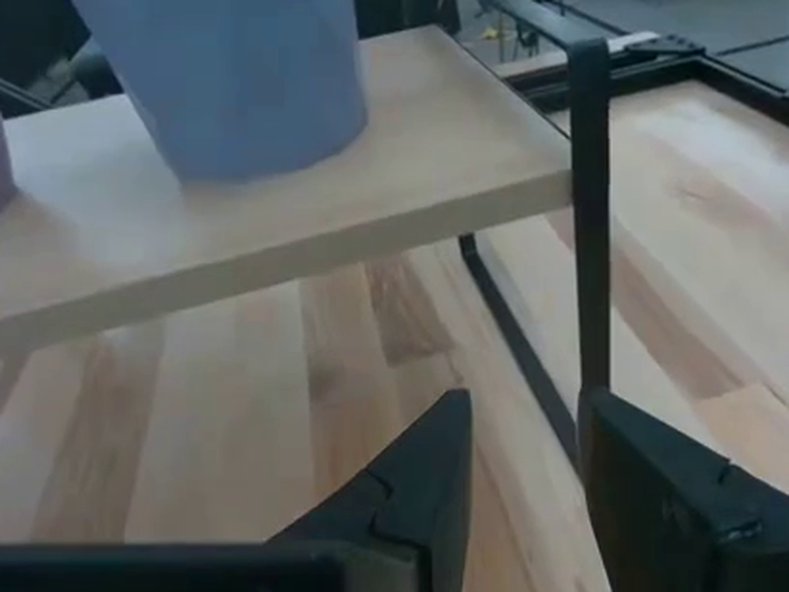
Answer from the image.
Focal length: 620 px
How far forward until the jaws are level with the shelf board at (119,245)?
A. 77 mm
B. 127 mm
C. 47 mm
A
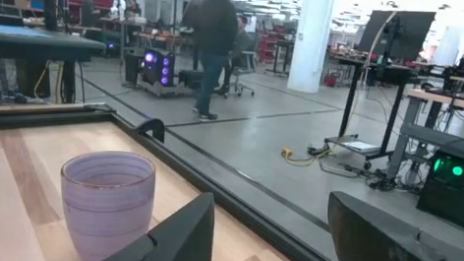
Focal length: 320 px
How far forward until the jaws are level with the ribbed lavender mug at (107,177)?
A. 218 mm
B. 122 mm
A
